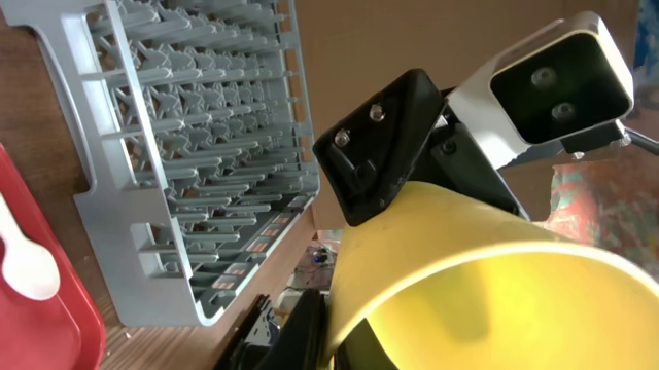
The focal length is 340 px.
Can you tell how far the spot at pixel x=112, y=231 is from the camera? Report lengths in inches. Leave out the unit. 13
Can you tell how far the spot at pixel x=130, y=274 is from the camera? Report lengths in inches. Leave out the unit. 14
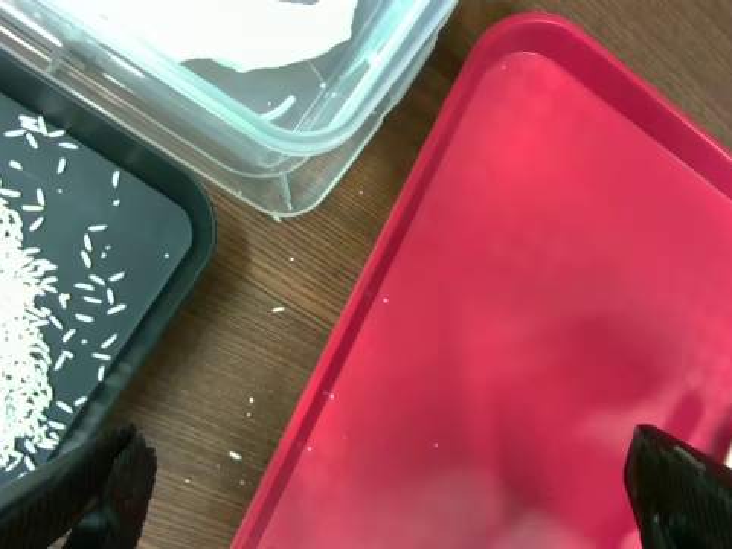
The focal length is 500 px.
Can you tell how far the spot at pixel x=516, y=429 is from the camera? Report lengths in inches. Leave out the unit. 10
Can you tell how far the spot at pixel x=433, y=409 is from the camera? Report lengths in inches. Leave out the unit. 10
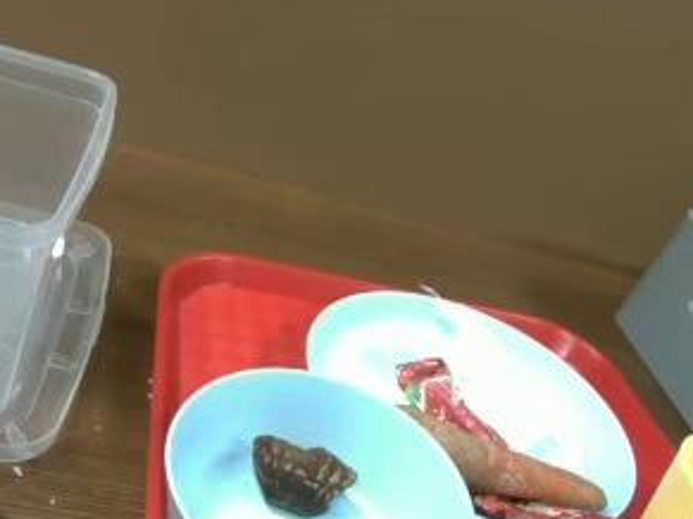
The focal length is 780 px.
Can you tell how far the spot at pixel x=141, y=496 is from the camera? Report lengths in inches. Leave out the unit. 12
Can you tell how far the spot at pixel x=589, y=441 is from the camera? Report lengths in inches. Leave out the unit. 17
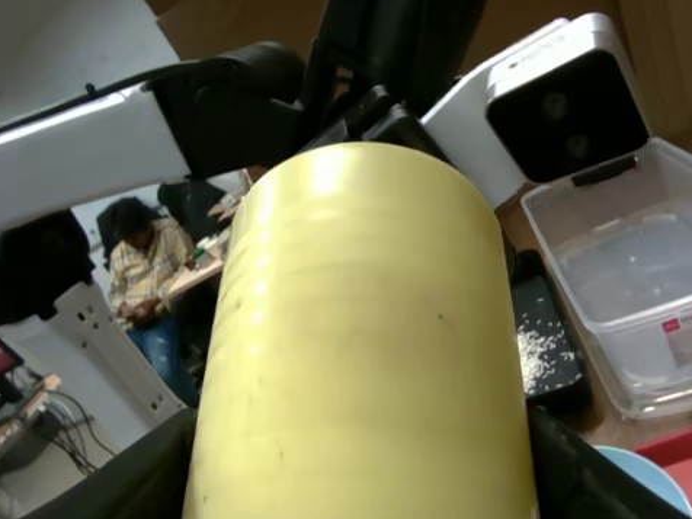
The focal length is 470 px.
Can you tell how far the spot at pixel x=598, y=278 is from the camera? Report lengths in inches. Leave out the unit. 23
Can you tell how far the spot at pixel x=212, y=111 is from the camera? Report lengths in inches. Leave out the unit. 10
